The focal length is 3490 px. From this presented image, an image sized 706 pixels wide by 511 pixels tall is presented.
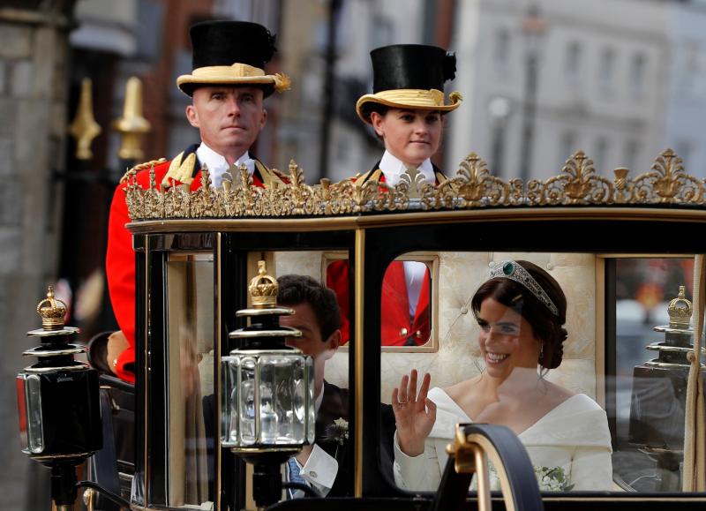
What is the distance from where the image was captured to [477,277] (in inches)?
406

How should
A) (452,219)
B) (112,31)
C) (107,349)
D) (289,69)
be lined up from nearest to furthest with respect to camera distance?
(452,219), (107,349), (112,31), (289,69)

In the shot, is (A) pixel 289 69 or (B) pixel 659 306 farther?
(A) pixel 289 69

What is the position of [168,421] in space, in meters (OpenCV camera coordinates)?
(-0.60, 0.54, 11.31)

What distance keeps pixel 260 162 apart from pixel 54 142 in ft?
31.3

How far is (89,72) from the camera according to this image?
35031 mm

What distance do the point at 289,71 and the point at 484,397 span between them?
51.7 metres

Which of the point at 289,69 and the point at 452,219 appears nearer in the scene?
the point at 452,219

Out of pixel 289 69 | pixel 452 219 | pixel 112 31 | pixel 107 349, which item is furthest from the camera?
pixel 289 69

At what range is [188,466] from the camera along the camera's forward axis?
11219 millimetres

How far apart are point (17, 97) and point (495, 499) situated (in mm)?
12871

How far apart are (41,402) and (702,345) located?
225 centimetres

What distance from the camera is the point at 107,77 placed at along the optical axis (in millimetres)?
35875

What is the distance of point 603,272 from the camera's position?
10.6 m

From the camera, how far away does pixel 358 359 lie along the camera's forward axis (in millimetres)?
10328

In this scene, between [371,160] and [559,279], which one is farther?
[371,160]

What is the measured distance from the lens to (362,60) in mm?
67312

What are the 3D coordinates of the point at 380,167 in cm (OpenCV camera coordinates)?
(11, -34, 1362)

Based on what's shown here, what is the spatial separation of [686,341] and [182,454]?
5.50 feet

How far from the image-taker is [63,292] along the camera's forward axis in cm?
2333

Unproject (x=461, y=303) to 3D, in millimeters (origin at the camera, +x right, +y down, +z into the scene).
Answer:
(320, 141, 10320)

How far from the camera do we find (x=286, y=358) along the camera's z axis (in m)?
9.84

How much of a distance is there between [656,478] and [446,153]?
2345 inches
